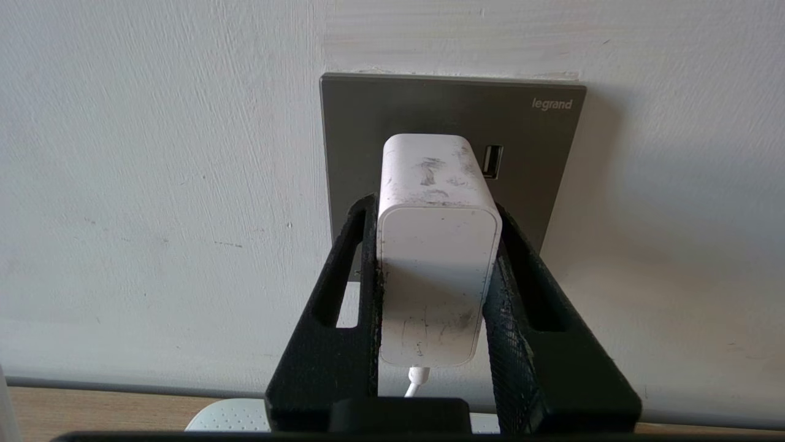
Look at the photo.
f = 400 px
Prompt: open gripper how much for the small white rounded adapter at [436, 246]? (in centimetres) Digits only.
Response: 2.9

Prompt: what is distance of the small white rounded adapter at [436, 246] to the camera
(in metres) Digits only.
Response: 0.098

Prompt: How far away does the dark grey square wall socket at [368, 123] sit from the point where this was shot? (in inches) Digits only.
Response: 5.6

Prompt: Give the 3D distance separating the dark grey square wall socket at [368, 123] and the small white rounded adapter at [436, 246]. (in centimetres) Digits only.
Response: 6.4

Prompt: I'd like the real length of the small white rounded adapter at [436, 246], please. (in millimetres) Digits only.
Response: 71

